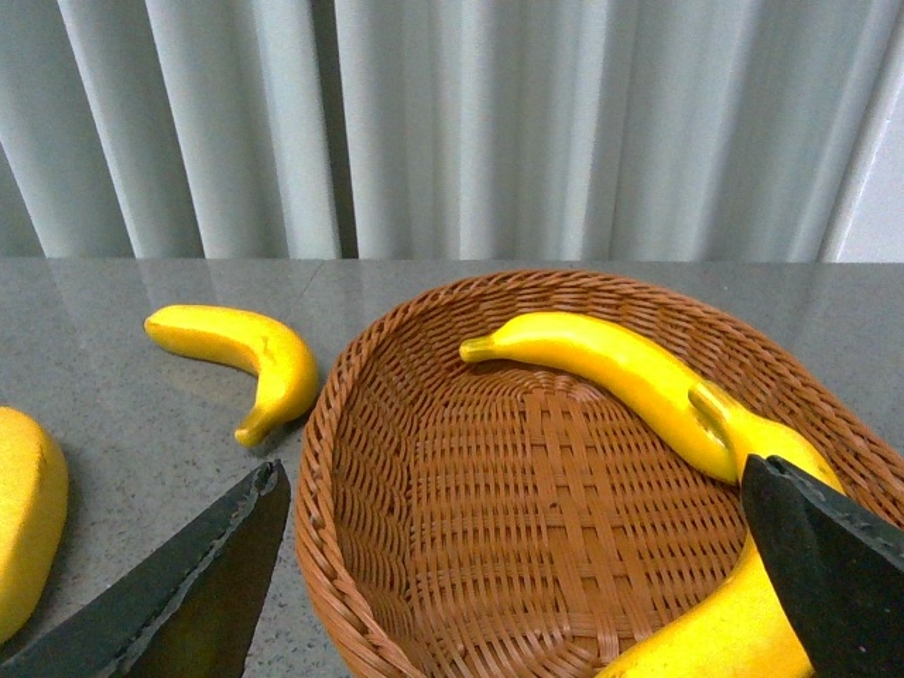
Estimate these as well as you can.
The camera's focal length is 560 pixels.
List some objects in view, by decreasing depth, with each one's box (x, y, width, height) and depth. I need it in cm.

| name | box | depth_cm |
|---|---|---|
| yellow banana | [144, 305, 174, 141] | 39.0 |
| yellow banana | [459, 312, 280, 172] | 32.6 |
| brown wicker basket | [295, 270, 609, 407] | 28.2 |
| yellow banana | [0, 407, 68, 236] | 28.1 |
| yellow banana | [597, 381, 248, 297] | 18.3 |

